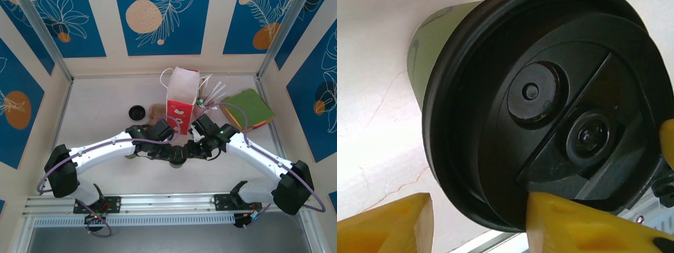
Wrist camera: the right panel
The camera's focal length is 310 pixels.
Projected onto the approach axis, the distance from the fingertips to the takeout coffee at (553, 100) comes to 13 millimeters.
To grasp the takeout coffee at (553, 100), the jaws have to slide right.
